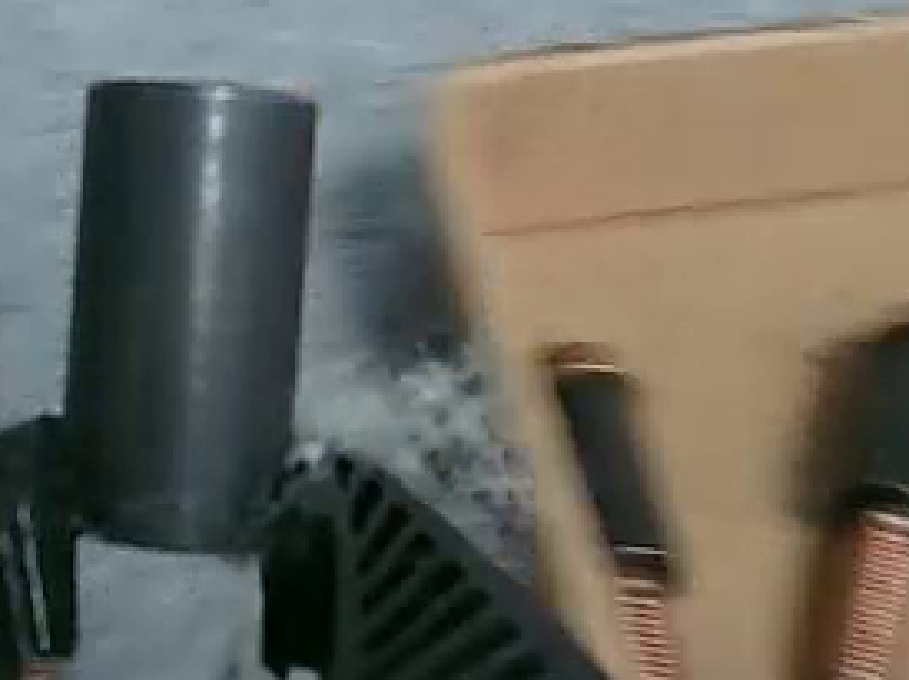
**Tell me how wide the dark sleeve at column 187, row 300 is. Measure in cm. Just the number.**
1.9

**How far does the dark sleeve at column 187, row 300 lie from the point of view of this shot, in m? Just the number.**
0.120

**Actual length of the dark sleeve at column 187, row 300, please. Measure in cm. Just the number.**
3.7

